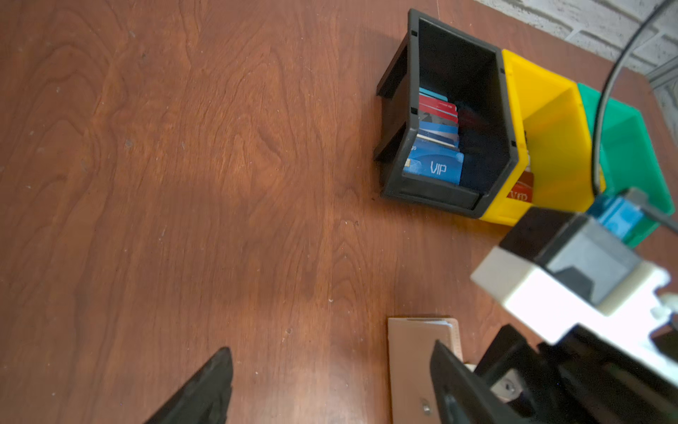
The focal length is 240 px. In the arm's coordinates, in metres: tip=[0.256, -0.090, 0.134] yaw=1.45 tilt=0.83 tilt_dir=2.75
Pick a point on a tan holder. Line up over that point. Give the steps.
Tan holder: pixel (410, 359)
Going straight down, the gripper lands at: (291, 329)
Gap right in the picture ≈ 0.096 m
Gap up in the picture ≈ -0.023 m
Picture right, in the arm's axes = (cos(yaw), sin(yaw)) = (cos(1.45), sin(1.45)) = (0.121, 0.993)
Picture up, in the arm's axes = (-sin(yaw), cos(yaw)) = (-0.993, 0.121)
Move = gap right · picture right + gap up · picture up = 0.096 · (0.121, 0.993) + (-0.023) · (-0.993, 0.121) = (0.034, 0.093) m
Target = tip + move = (0.256, -0.090) + (0.034, 0.093) = (0.290, 0.003) m
Distance to move = √(0.034² + 0.093²) = 0.099 m
Lined up already (within 0.02 m)? 0.099 ≥ 0.02, so no
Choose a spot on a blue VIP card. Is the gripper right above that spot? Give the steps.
Blue VIP card: pixel (436, 169)
Going straight down, the gripper lands at: (291, 329)
Gap right in the picture ≈ 0.162 m
Gap up in the picture ≈ 0.160 m
Picture right, in the arm's axes = (cos(yaw), sin(yaw)) = (cos(1.45), sin(1.45)) = (0.121, 0.993)
Picture up, in the arm's axes = (-sin(yaw), cos(yaw)) = (-0.993, 0.121)
Move = gap right · picture right + gap up · picture up = 0.162 · (0.121, 0.993) + 0.160 · (-0.993, 0.121) = (-0.139, 0.180) m
Target = tip + move = (0.256, -0.090) + (-0.139, 0.180) = (0.117, 0.090) m
Distance to move = √((-0.139)² + 0.180²) = 0.227 m
Lined up (within 0.02 m)? 0.227 ≥ 0.02, so no
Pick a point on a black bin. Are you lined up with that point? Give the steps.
Black bin: pixel (412, 110)
Going straight down, the gripper lands at: (291, 329)
Gap right in the picture ≈ 0.090 m
Gap up in the picture ≈ 0.172 m
Picture right, in the arm's axes = (cos(yaw), sin(yaw)) = (cos(1.45), sin(1.45)) = (0.121, 0.993)
Picture up, in the arm's axes = (-sin(yaw), cos(yaw)) = (-0.993, 0.121)
Move = gap right · picture right + gap up · picture up = 0.090 · (0.121, 0.993) + 0.172 · (-0.993, 0.121) = (-0.160, 0.110) m
Target = tip + move = (0.256, -0.090) + (-0.160, 0.110) = (0.096, 0.020) m
Distance to move = √((-0.160)² + 0.110²) = 0.194 m
Lined up (within 0.02 m)? 0.194 ≥ 0.02, so no
